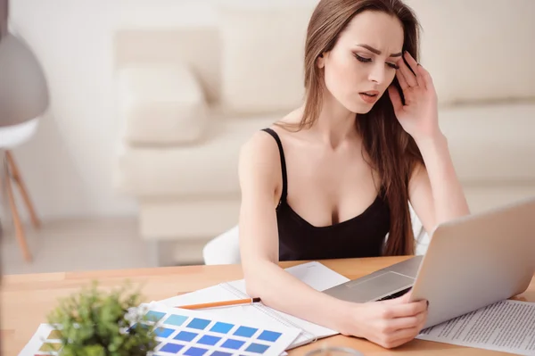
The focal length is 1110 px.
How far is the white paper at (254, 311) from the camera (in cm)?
189.2
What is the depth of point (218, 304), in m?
1.865
